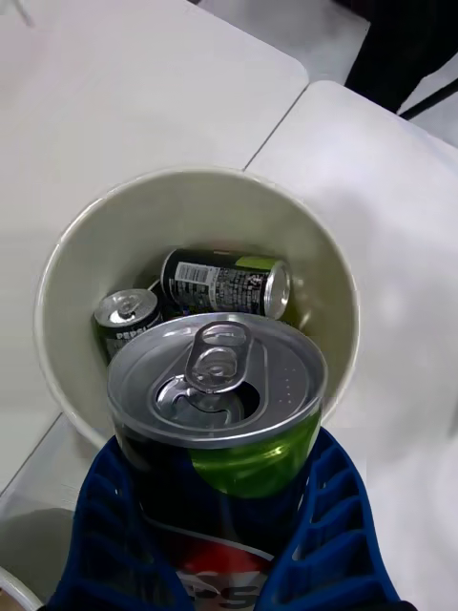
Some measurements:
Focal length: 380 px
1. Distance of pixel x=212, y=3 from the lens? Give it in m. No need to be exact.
It's roughly 1.81 metres from the lens.
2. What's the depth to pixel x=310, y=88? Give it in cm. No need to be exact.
Pixel x=310, y=88 sits about 61 centimetres away.
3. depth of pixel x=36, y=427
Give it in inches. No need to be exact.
16 inches or so.
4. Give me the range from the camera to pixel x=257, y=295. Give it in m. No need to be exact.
The camera is 0.28 metres from pixel x=257, y=295.
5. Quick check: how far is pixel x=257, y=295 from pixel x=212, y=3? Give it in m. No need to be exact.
Straight line: 2.12 metres.
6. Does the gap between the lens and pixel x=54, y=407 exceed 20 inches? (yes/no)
no
